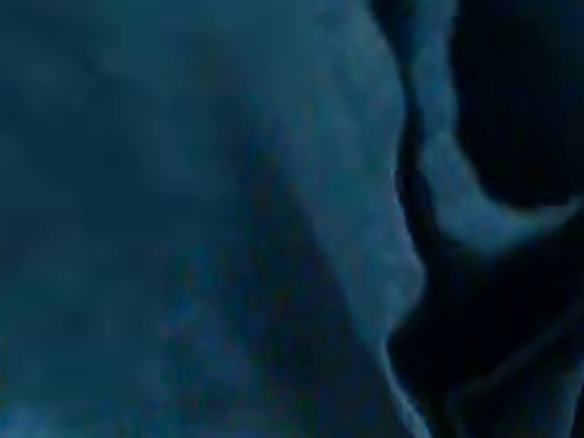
Operator: Taking depth into account, what's the distance between point column 496, row 39 and point column 522, row 68? Give it in millimeters.
Robot: approx. 6 mm
Operator: What depth does the camera see point column 522, row 68 at? Give it in millimeters.
Robot: approx. 113 mm
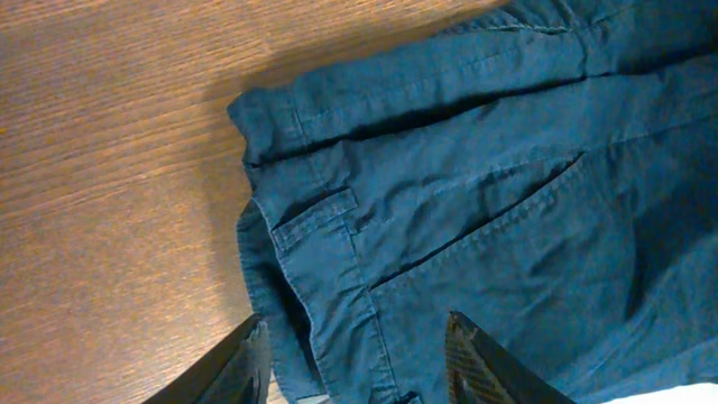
Operator: Taking depth into account, what's the distance between point column 617, row 334 and point column 100, row 163? Give it in millimeters.
Robot: approx. 336 mm
Operator: What depth does the camera see point column 100, row 163 at? Give it in millimeters.
Robot: approx. 216 mm
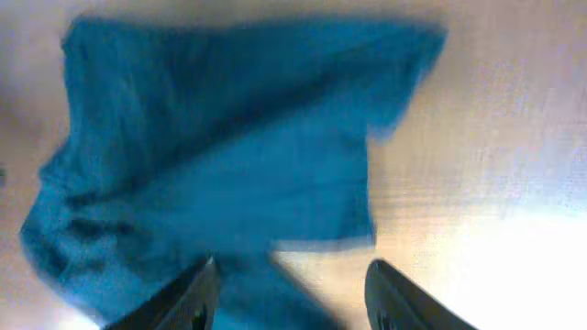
Operator: Taking depth into account, what's the distance between point column 199, row 116 and point column 163, row 116? Give it in millimeters.
Robot: approx. 57 mm
Operator: What depth does the camera see point column 163, row 35 at? Give it in millimeters.
Robot: approx. 367 mm
